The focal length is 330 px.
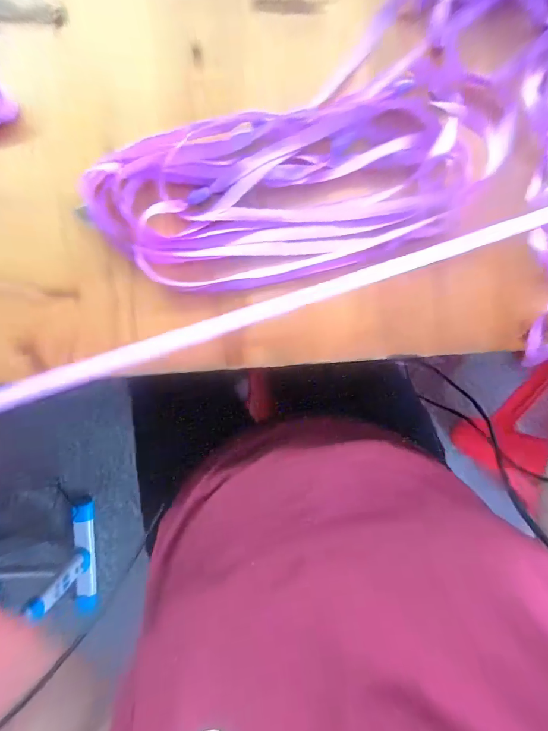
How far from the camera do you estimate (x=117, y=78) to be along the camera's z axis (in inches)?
9.65

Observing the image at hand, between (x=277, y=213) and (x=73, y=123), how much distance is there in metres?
0.163

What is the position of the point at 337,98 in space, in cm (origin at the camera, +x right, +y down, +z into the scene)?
(4.6, -19.3, 24.1)

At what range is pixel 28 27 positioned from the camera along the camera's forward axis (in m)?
0.240

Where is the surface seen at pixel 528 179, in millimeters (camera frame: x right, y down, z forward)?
(188, -138, 247)

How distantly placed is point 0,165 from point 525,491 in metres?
0.478

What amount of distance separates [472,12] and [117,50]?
258 millimetres

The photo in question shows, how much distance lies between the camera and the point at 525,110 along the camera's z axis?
24.3 centimetres

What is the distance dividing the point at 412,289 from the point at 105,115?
0.262 metres

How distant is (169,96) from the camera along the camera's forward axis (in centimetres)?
24.9

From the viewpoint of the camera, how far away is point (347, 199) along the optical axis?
0.818 feet

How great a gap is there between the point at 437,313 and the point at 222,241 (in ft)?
0.559

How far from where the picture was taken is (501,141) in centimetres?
24.3

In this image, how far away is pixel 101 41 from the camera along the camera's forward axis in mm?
242

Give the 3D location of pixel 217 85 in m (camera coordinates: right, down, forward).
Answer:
(-0.042, -0.209, 0.249)

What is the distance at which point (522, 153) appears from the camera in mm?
245

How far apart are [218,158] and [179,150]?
27 millimetres

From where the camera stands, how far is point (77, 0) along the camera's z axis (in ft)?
0.785
